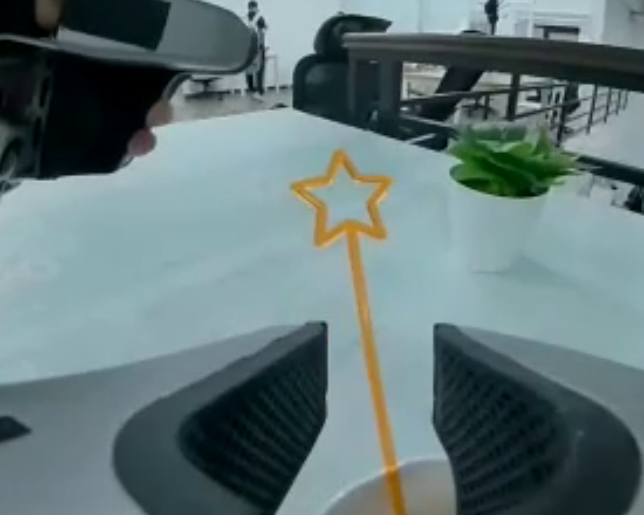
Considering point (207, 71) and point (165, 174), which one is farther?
point (165, 174)

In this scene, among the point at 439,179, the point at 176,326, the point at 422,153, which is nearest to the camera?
the point at 176,326

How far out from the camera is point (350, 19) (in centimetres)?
102.5

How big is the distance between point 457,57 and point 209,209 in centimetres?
64.3

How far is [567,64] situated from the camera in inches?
19.75

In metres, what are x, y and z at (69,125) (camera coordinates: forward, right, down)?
(0.138, -0.116, -0.051)

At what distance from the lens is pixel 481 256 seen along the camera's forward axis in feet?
1.149

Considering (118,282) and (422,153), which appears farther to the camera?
(422,153)

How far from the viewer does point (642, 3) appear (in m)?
3.121

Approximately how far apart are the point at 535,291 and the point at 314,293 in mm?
225

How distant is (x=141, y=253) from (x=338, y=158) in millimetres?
409

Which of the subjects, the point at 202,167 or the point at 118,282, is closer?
the point at 118,282

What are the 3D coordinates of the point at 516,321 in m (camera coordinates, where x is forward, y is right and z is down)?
(0.305, 0.175, 0.067)

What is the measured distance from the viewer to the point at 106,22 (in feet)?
0.324

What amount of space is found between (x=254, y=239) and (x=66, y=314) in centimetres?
21.9

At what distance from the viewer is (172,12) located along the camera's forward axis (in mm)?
108

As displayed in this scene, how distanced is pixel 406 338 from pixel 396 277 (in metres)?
0.084

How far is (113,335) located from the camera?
1.015ft

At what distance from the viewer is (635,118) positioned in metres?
4.384

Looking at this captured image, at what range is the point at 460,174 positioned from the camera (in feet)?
1.077

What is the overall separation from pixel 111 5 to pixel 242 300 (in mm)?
284

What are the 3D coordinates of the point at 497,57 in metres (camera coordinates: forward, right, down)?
(0.607, 0.374, -0.416)

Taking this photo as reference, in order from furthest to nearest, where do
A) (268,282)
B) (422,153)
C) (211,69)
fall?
(422,153), (268,282), (211,69)
